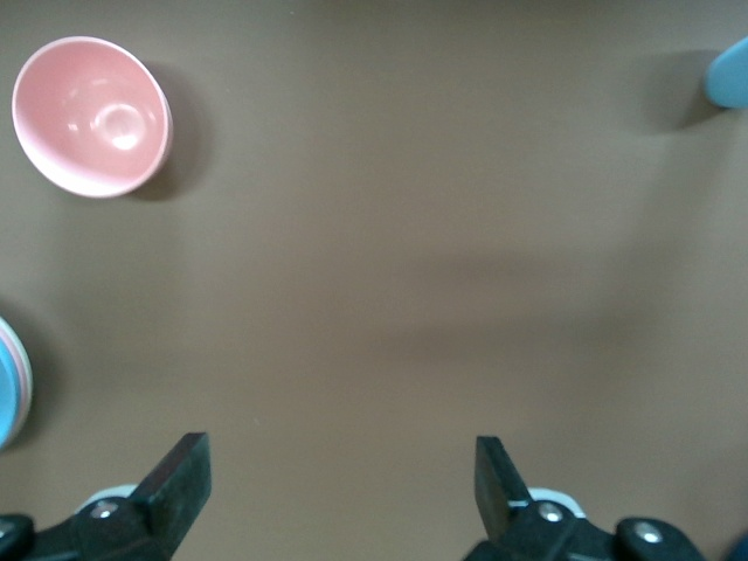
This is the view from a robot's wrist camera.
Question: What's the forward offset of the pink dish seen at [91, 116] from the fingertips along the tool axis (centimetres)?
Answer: approx. 30.1 cm

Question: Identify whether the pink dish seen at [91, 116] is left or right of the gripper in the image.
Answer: left

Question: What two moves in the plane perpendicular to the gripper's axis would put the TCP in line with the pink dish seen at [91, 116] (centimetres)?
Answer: 26.6 cm left / 18.9 cm up

